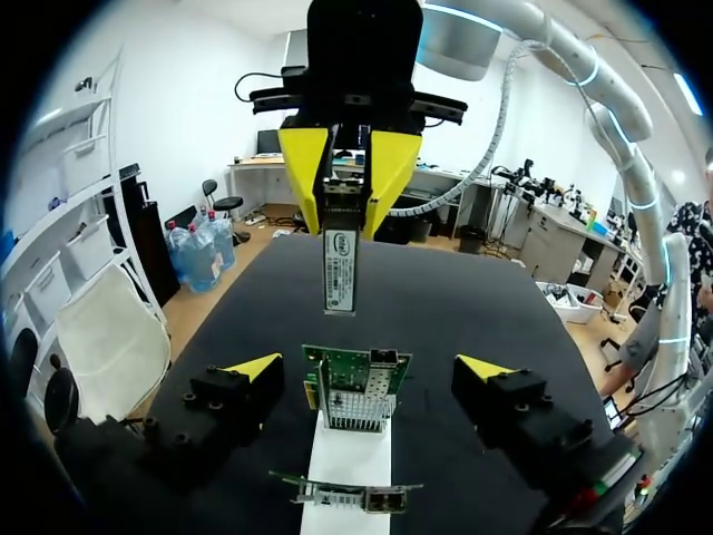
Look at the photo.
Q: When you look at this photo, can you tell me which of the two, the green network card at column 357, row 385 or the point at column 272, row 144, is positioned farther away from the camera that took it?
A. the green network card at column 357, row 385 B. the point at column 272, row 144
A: B
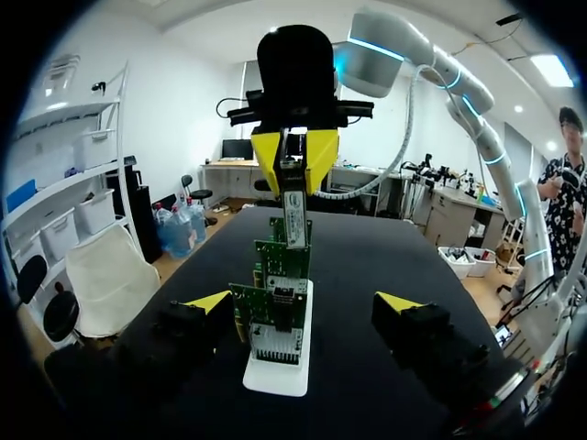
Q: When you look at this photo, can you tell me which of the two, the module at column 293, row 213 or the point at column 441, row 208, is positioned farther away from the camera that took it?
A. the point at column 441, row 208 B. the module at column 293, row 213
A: A
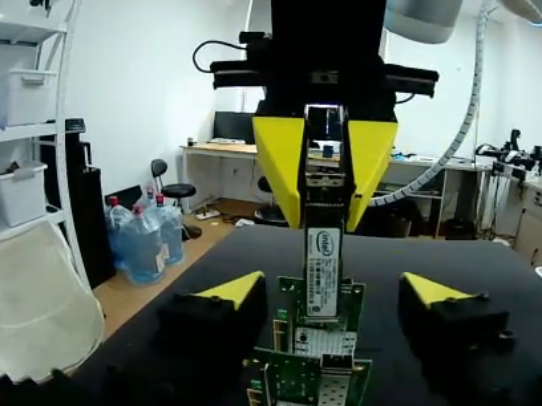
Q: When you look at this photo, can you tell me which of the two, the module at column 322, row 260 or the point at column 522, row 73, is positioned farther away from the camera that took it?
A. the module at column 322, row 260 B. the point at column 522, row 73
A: B
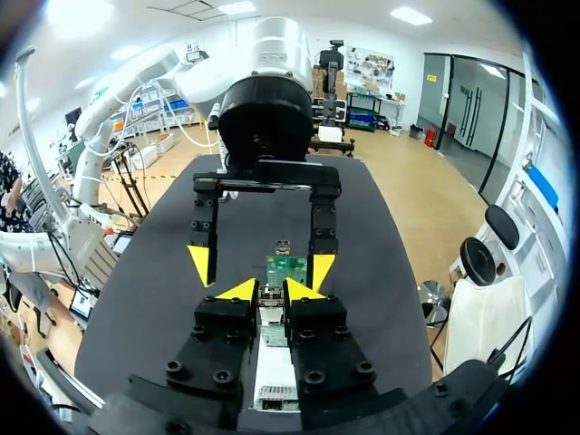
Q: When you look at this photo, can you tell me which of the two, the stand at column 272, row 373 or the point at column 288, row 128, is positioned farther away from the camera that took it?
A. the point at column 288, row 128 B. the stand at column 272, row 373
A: B
